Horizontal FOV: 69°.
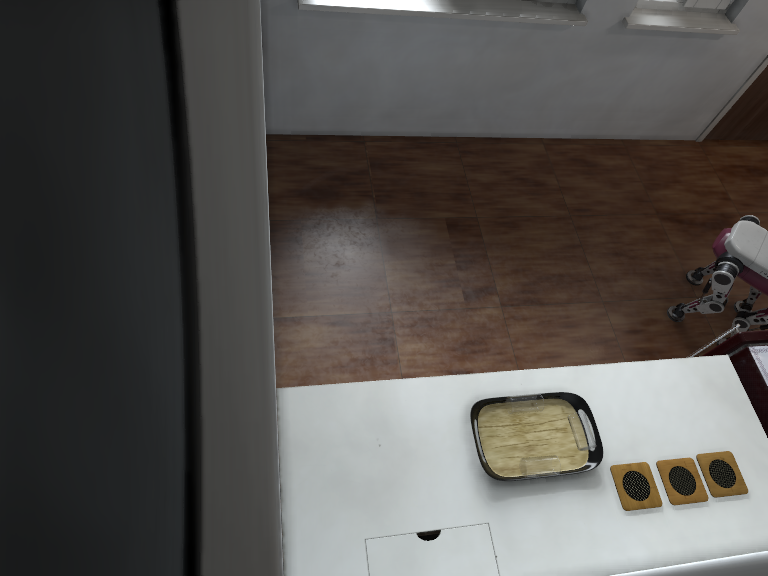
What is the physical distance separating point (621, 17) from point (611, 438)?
7.570 feet

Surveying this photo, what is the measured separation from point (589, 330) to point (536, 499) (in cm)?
147.2

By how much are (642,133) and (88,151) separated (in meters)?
3.967

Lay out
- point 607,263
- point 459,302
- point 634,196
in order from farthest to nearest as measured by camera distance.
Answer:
point 634,196 > point 607,263 > point 459,302

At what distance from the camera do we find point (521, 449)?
5.823 ft

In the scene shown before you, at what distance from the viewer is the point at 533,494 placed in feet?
5.613

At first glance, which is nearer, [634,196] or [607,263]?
[607,263]

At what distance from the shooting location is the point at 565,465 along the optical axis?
5.806 feet

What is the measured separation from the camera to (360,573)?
152.8cm

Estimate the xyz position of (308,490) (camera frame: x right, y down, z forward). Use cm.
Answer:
(-22.0, 59.1, 161.8)

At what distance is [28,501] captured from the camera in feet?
1.195

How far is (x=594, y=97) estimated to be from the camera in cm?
344.2

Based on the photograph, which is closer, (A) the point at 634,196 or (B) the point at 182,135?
(B) the point at 182,135

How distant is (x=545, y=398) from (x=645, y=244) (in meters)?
1.903

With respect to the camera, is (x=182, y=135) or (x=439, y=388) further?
(x=439, y=388)

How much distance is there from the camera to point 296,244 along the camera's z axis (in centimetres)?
296.6

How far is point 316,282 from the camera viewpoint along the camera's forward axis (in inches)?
112.76

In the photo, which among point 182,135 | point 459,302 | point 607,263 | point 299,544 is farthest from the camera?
point 607,263

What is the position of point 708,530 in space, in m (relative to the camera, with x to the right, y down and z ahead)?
(1.016, 0.759, 1.736)

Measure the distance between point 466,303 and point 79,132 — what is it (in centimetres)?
255.3

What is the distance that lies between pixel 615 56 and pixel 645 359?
172.9cm

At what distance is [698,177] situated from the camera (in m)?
3.728

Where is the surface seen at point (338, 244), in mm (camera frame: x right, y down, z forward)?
(-247, -236, 3007)
